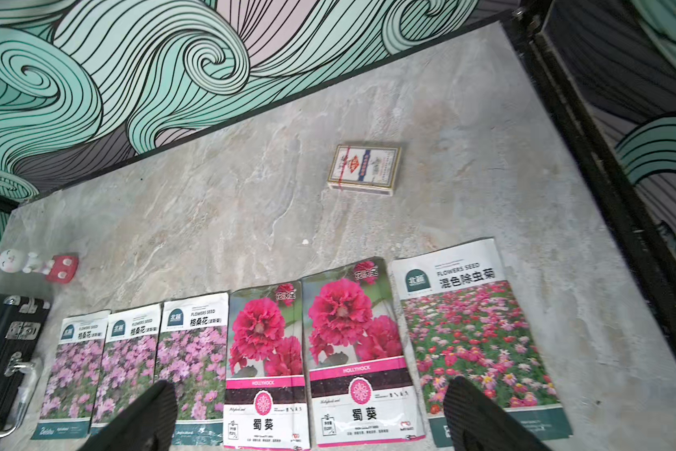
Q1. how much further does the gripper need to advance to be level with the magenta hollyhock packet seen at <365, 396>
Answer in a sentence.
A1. The approach-axis offset between the TCP and the magenta hollyhock packet seen at <365, 396> is 12.8 cm.

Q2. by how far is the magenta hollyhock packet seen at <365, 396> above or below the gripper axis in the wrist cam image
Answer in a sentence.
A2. The up/down offset of the magenta hollyhock packet seen at <365, 396> from the tool axis, in the gripper's own frame, is 18.4 cm down.

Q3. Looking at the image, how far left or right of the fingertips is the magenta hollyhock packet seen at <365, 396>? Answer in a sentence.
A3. With respect to the gripper tips, the lateral displacement of the magenta hollyhock packet seen at <365, 396> is 6.4 cm right.

